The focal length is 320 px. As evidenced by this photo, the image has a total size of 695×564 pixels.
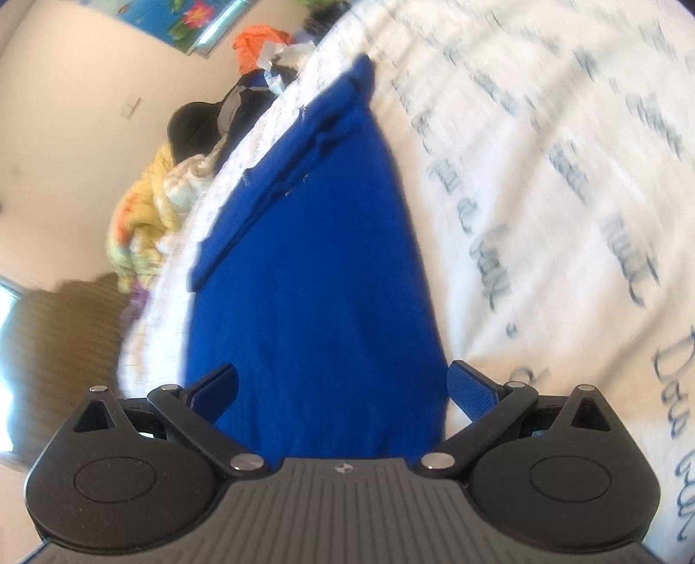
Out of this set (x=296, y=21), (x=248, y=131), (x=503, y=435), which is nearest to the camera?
(x=503, y=435)

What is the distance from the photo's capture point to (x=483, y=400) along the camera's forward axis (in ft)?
0.32

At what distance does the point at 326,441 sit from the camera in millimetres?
190

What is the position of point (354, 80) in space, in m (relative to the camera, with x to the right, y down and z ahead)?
(0.011, -0.277, 0.357)

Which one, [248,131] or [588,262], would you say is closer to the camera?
[588,262]

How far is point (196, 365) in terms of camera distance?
16.70 inches

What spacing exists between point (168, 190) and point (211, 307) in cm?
74.0

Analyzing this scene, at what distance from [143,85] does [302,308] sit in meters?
2.45

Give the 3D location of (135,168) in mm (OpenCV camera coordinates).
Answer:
(-1543, -919, 1899)

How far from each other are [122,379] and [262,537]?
38.93 inches

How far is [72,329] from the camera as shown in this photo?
52.65 inches

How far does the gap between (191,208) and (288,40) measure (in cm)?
105.4

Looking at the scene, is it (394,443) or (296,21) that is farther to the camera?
(296,21)

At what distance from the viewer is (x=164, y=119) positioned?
183.1 centimetres

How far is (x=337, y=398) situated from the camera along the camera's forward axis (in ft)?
0.66

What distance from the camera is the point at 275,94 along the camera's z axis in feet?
2.68

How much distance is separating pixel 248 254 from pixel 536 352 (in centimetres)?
36.1

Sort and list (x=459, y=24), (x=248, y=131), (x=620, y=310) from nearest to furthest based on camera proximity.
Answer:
(x=620, y=310), (x=459, y=24), (x=248, y=131)

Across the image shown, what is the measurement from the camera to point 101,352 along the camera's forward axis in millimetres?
1392

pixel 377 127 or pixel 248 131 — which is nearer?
pixel 377 127

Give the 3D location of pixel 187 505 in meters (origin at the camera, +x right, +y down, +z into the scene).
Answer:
(-0.027, 0.035, 0.042)

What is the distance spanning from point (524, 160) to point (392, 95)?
0.20 metres

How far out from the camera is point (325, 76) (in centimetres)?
51.9
